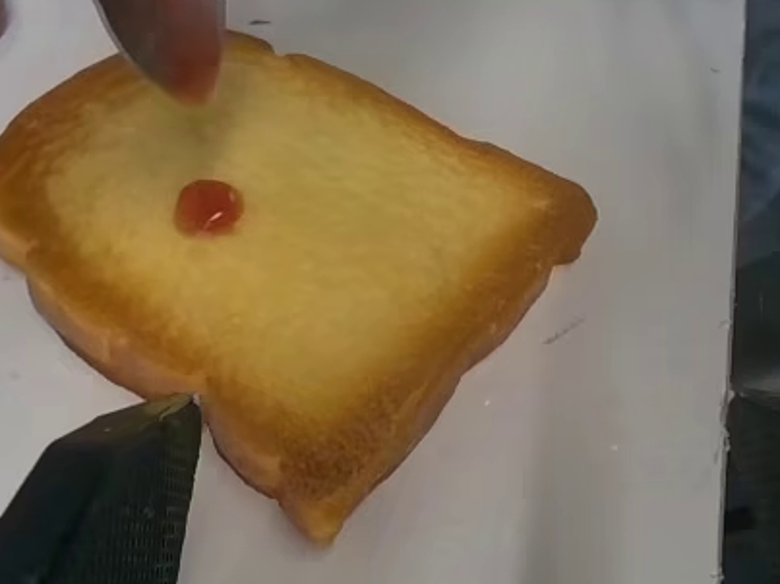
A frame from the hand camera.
### In terms of actual physical length, which is longer, the thick golden-yellow bread slice or the jam? Answer in JSON.
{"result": "thick golden-yellow bread slice"}

### The thick golden-yellow bread slice is the target. Which way does the jam have to move in the image to reach it, right or left? Answer in JSON.
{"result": "right"}

